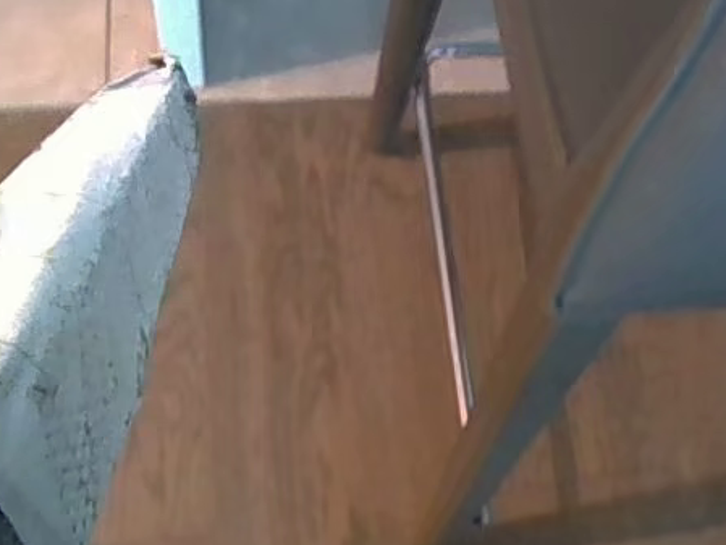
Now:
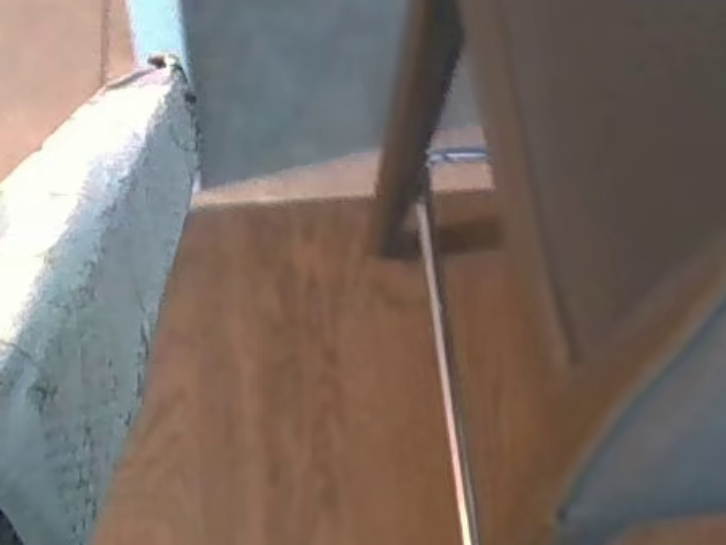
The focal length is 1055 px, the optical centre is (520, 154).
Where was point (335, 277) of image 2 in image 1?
[335, 171]
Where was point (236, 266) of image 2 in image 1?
[240, 158]
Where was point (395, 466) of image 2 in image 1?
[392, 347]
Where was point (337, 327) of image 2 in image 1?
[337, 217]
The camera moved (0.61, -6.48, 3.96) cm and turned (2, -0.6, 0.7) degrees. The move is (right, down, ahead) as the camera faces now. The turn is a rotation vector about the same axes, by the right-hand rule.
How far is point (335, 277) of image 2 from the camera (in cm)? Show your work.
In image 1: (335, 171)
Lens distortion: small
With the camera's turn undone = (335, 171) rotated by (-2, 0.6, -0.7) degrees = (347, 210)
Disparity in y = 210 - 277 = -67 px
Pixels from centre = 210 - 154 = 56 px
Depth = (focal length × move down - pixels from centre × move ahead) / disparity = (1055 × (-6.48) - 56 × 3.96) / (-67) = (-6836.4 - 221.76) / (-67) = -7058.16 / (-67) = 105.3 cm
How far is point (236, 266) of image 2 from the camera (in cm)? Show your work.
In image 1: (240, 158)
Lens distortion: small
With the camera's turn undone = (240, 158) rotated by (-2, 0.6, -0.7) degrees = (252, 198)
Disparity in y = 198 - 266 = -68 px
Pixels from centre = 198 - 154 = 44 px
Depth = (focal length × move down - pixels from centre × move ahead) / disparity = (1055 × (-6.48) - 44 × 3.96) / (-68) = (-6836.4 - 174.24) / (-68) = -7010.64 / (-68) = 103.1 cm
